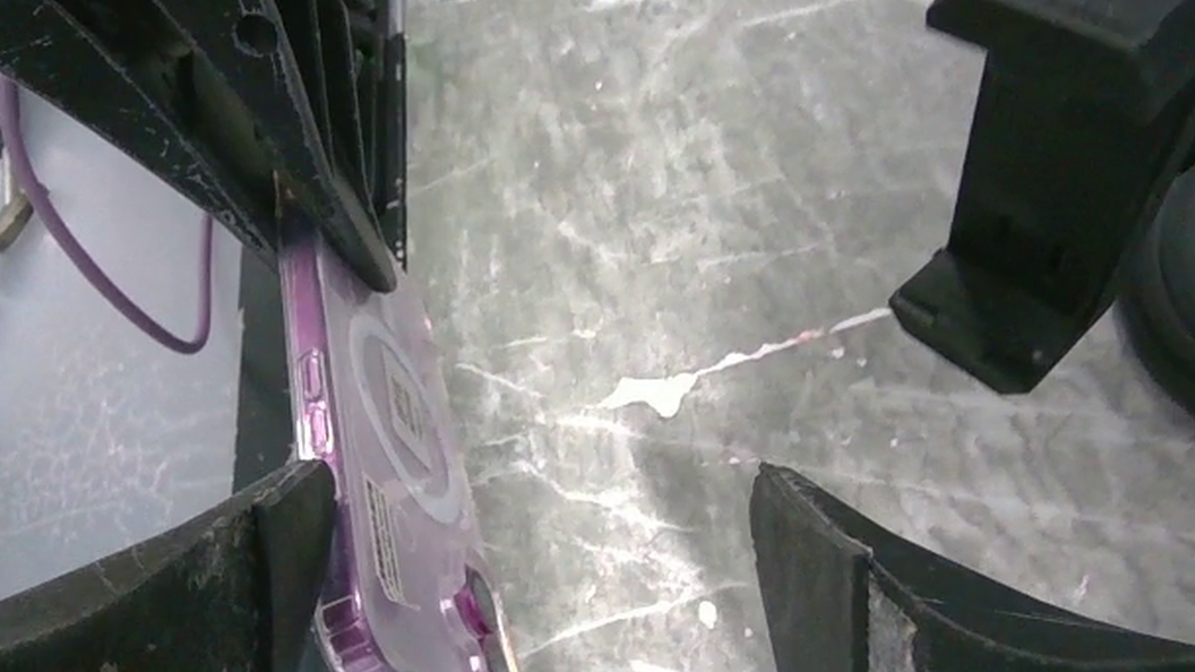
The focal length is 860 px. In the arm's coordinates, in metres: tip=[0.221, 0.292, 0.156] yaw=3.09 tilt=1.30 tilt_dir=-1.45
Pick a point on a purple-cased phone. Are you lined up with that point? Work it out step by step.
Purple-cased phone: at (413, 635)
Going straight down, the gripper lands at: (814, 584)
Offset right in the image ≈ -0.029 m
Offset up in the image ≈ -0.025 m
Image right, in the arm's axes = (cos(yaw), sin(yaw)) = (cos(3.09), sin(3.09)) = (-0.999, 0.052)
Image up, in the arm's axes = (-sin(yaw), cos(yaw)) = (-0.052, -0.999)
Move = offset right × image right + offset up × image up = -0.029 × (-0.999, 0.052) + (-0.025) × (-0.052, -0.999) = (0.030, 0.023) m
New position = tip + move = (0.221, 0.292) + (0.030, 0.023) = (0.251, 0.315) m
Length of the move = √(0.030² + 0.023²) = 0.038 m
Lined up (within 0.02 m)? 0.038 ≥ 0.02, so no
